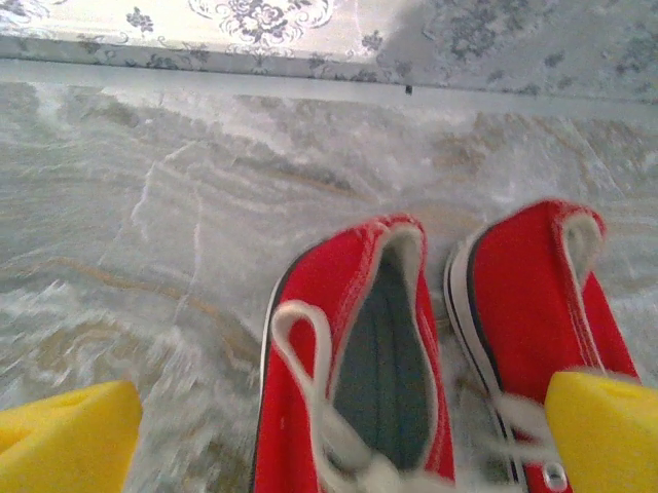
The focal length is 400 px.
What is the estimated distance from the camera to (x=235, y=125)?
0.664 feet

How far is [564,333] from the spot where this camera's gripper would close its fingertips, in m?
0.10

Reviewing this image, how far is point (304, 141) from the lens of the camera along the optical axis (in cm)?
20.8

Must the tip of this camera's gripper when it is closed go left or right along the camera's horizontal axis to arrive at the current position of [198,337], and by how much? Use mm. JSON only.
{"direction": "left", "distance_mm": 60}

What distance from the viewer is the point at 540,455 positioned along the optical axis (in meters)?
0.15

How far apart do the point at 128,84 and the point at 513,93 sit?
0.22 meters

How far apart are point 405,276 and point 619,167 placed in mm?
201

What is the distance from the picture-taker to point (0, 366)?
15.7cm

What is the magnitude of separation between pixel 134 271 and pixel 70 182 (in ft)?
0.17

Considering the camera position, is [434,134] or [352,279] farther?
[434,134]

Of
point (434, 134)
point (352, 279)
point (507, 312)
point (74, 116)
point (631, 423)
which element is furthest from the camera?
point (434, 134)

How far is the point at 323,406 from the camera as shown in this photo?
119 mm

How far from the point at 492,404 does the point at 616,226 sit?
14.3 cm

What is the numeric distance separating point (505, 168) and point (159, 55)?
19.6 cm

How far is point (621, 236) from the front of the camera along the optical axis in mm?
237

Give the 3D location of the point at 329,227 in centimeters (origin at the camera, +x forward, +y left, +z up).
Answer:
(19.9, 0.2, 1.0)

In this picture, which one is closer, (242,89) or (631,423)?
(631,423)

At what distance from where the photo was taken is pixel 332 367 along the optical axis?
12.3cm

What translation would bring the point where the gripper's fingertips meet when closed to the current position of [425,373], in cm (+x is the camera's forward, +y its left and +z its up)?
(3.7, -2.8, -0.6)

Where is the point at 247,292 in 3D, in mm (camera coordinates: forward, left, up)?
(183, 39, -20)

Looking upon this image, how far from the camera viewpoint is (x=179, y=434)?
0.536ft

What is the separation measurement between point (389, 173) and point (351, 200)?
2.7cm

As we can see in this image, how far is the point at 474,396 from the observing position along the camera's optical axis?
193 millimetres

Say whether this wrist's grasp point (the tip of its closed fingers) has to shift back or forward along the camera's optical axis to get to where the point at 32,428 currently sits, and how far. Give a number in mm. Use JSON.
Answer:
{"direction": "back", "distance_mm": 22}

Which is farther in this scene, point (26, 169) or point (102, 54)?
point (102, 54)

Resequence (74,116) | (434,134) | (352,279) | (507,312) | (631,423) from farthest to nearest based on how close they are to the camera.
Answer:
(434,134)
(74,116)
(507,312)
(352,279)
(631,423)

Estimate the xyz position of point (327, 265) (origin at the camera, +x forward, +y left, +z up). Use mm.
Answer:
(140, 2, -6)
